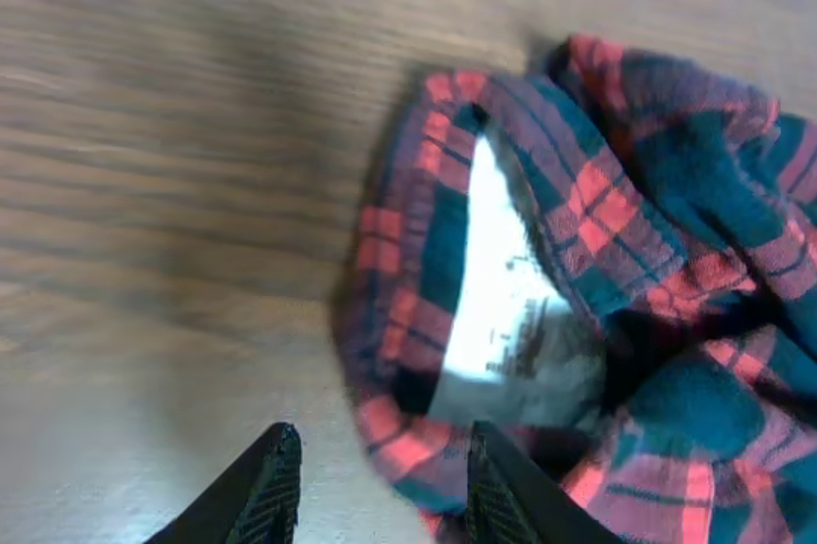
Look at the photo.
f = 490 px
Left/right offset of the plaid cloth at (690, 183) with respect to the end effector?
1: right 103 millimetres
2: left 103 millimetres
1
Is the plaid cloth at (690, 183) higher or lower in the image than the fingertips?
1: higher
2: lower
1
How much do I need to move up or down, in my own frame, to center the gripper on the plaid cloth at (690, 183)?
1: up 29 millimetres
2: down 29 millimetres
1
